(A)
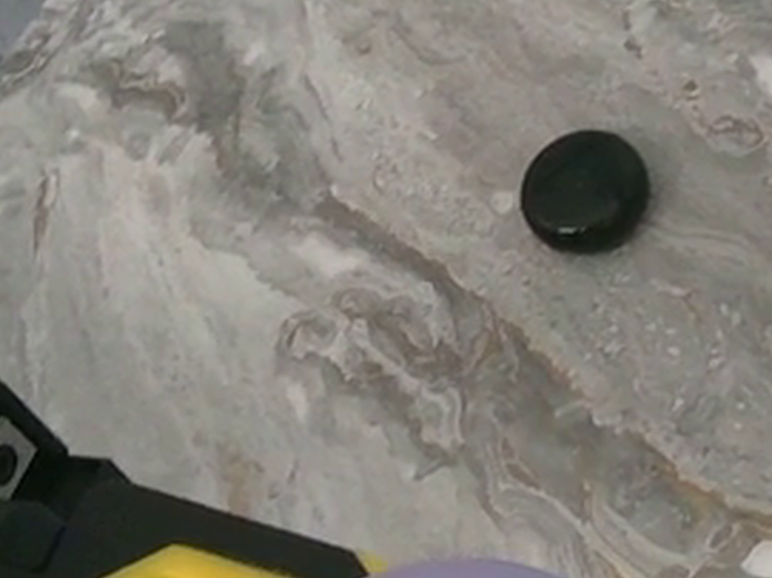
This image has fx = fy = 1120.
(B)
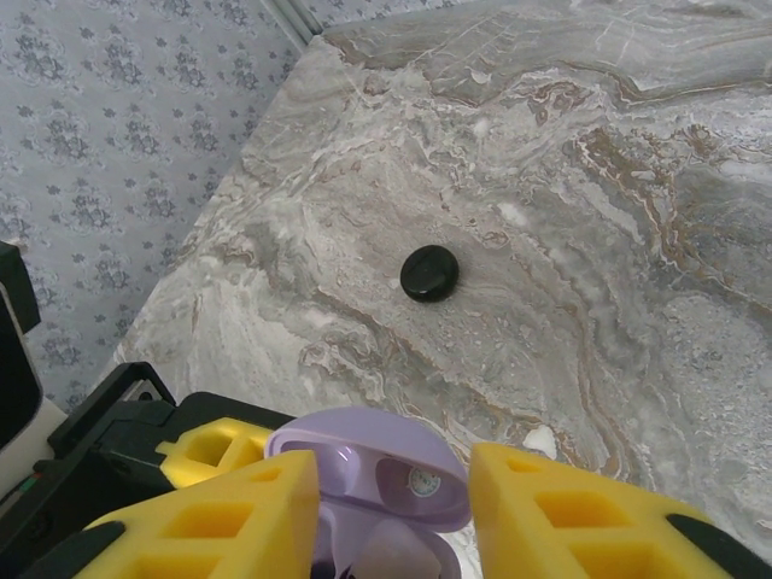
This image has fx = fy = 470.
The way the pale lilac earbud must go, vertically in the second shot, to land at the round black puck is up.
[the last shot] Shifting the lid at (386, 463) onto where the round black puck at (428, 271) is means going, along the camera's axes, 3.3 cm to the right, 5.1 cm up and 27.3 cm forward.
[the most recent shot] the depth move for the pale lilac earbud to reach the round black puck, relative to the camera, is farther
